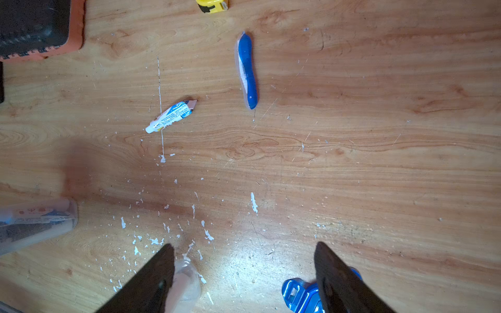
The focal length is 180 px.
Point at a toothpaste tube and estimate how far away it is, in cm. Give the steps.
Pixel: (180, 110)
Opposite edges: (145, 129), (196, 102)
Size in the image = √((196 − 145)² + (129 − 102)²) = 58 px
Actual size ≈ 9.9 cm
Distance = focal length × actual size ÷ size in the image = 180 × 9.9 ÷ 58 = 30.7 cm
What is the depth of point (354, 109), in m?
0.229
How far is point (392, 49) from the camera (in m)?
0.220
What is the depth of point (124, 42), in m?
0.343
